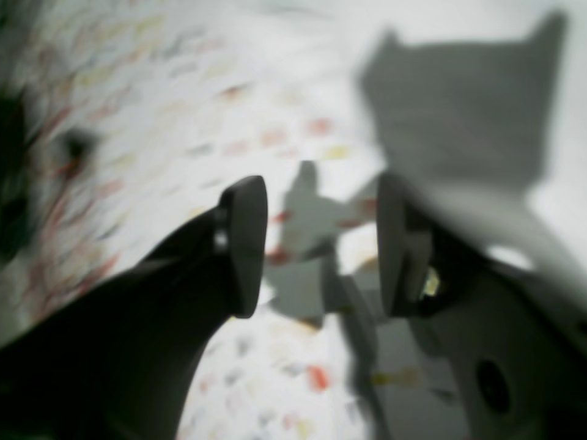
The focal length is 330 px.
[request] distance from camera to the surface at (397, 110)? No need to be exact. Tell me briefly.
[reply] Around 12 centimetres.
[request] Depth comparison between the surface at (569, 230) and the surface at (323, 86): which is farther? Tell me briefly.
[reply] The farther one is the surface at (323, 86).
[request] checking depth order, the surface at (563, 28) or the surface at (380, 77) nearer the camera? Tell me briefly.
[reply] It's the surface at (563, 28).
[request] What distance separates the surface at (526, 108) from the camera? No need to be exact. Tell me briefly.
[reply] The surface at (526, 108) sits about 9 centimetres away.
